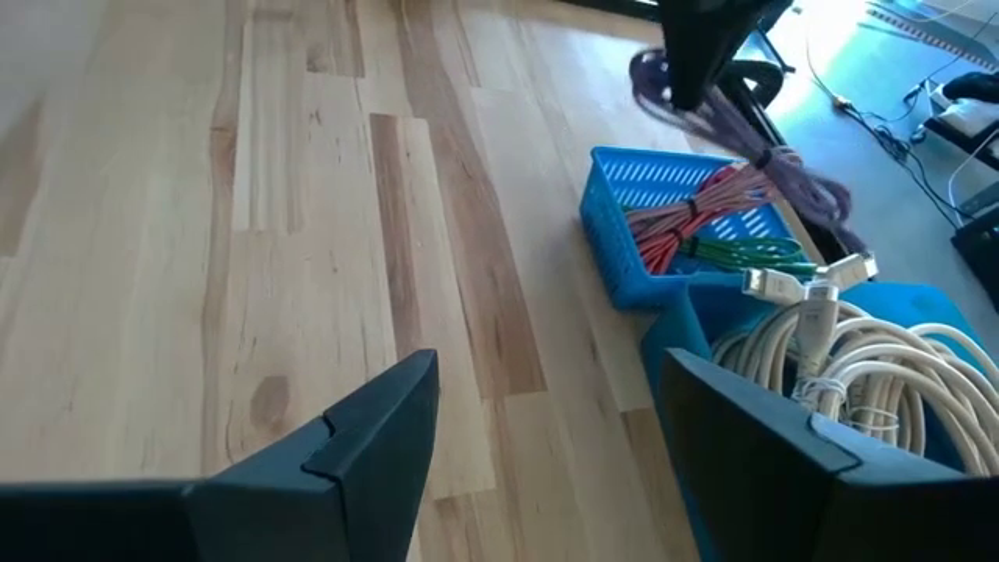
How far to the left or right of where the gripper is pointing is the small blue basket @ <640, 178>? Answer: 8.8cm to the right
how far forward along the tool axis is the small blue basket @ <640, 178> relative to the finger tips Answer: roughly 29.1cm
